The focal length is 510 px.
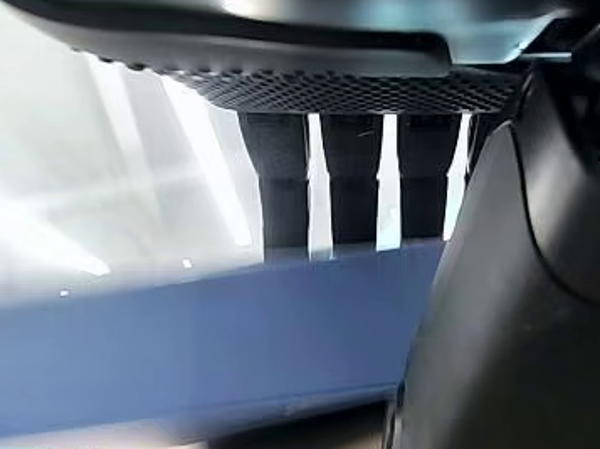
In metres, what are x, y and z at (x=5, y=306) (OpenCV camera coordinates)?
(-0.066, 0.018, 0.133)

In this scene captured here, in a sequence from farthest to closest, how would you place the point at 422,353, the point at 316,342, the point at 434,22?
the point at 316,342 > the point at 422,353 > the point at 434,22

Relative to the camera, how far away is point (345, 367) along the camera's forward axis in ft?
0.38

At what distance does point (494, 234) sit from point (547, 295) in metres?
0.01

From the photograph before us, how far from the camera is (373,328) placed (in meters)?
0.12

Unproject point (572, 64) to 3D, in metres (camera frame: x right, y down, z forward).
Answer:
(0.034, -0.020, 0.058)

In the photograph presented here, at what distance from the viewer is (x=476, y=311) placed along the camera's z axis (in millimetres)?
72

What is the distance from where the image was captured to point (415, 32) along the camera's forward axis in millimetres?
61

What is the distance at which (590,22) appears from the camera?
54mm

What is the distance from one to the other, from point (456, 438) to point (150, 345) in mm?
74

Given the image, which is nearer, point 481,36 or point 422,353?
point 481,36

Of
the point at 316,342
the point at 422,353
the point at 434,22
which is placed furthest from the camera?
the point at 316,342

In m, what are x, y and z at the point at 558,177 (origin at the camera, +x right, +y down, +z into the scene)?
(0.030, -0.005, 0.056)

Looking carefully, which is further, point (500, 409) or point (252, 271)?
point (252, 271)

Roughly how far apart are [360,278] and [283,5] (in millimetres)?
72

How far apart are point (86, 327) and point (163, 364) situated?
0.02m

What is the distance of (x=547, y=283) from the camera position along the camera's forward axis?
0.06m

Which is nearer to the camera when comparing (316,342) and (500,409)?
(500,409)

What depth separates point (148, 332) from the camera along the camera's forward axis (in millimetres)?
128

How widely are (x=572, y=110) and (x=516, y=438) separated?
50mm

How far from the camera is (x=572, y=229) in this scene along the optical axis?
2.20 inches

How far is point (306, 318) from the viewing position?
11.9 cm
